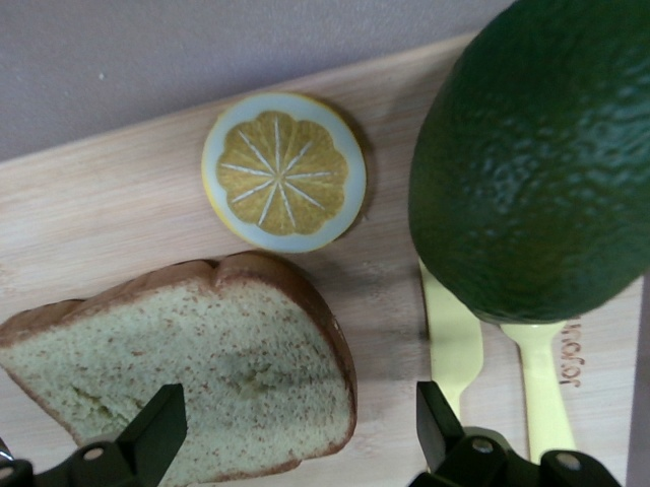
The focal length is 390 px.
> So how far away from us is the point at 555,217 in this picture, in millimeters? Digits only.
78
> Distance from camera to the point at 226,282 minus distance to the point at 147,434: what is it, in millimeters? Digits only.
28
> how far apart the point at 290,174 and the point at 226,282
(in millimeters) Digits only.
47
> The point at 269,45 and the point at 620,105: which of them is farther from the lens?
point at 269,45
